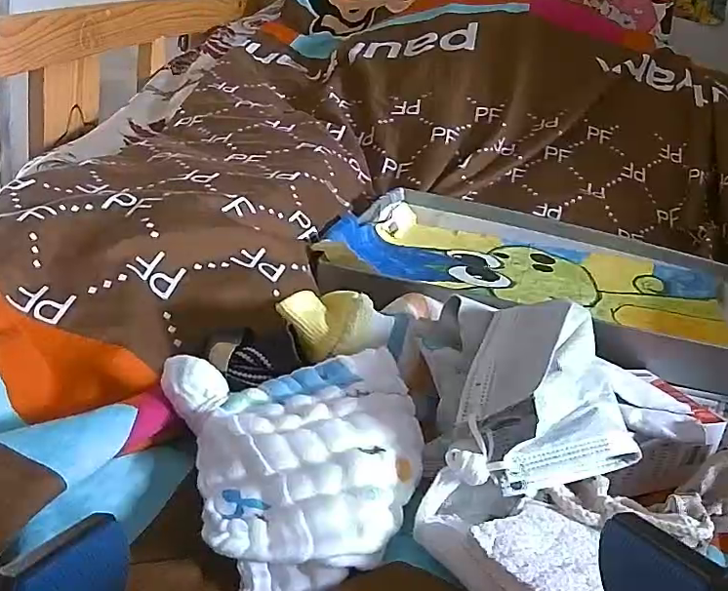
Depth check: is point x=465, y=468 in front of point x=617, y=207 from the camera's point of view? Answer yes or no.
Yes

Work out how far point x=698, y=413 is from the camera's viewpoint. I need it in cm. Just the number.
41.9

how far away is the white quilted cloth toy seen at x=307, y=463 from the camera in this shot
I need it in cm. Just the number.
30.6

